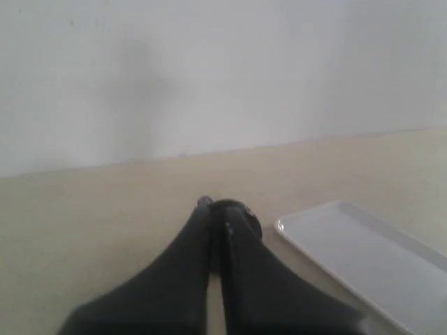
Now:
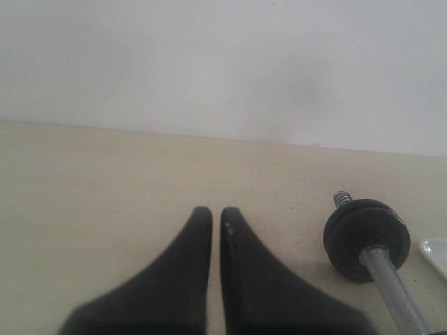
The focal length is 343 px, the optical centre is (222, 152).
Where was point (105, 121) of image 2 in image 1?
out of view
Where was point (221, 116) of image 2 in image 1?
[78, 144]
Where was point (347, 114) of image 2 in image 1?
[203, 121]
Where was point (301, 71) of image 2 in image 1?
[151, 88]
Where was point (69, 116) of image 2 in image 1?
out of view
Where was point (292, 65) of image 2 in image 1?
[141, 84]
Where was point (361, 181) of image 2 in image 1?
[225, 179]
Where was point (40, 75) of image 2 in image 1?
out of view
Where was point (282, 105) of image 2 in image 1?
[141, 122]
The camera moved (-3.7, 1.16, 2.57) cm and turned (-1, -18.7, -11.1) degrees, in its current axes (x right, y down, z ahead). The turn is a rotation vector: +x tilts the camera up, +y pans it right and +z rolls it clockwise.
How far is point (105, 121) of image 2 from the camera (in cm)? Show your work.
Match in image 1: out of view, so can't triangulate
Depth ≈ 62.1 cm
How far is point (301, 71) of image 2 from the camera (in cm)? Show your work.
Match in image 1: (151, 88)
Lens distortion: small
With the camera's turn undone = (151, 88) rotated by (1, 18.7, 11.1) degrees = (278, 81)
Disparity in x = 278 − 301 = -23 px
Pixels from centre = 278 − 222 = 56 px
Depth = (focal length × move right − pixels from centre × move ahead) / disparity = (343 × (-3.7) − 56 × 2.57) / (-23) = (-1269.1 − 143.92) / (-23) = -1413.02 / (-23) = 61.4 cm
